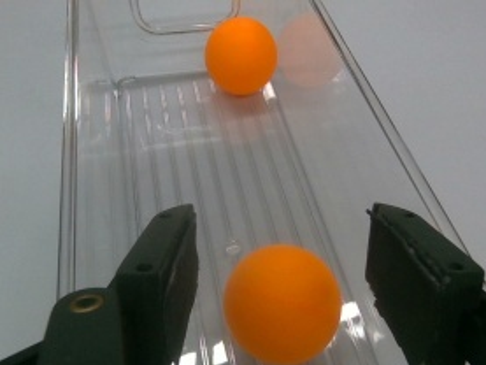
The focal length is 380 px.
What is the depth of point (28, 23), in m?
0.260
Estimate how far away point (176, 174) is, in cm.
19.8
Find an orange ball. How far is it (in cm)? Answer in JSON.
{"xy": [241, 46], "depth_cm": 19.7}
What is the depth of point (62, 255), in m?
0.174
